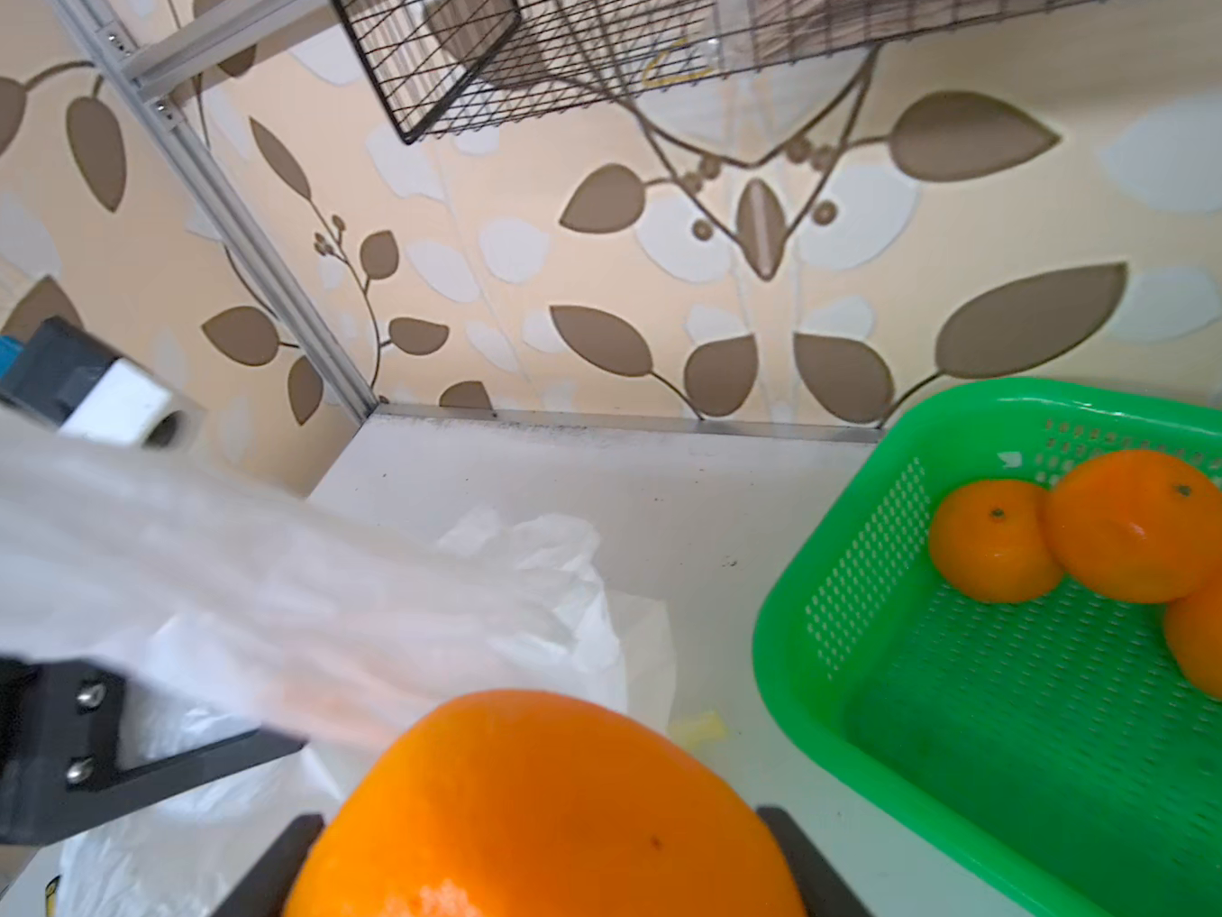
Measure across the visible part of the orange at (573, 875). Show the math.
True size ≈ 5.7 cm
Edges: (298, 875), (791, 875)
Size in pixels = 791 - 298 = 493 px
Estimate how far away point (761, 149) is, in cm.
41.5
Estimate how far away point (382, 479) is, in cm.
76.3
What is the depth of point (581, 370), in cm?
63.8
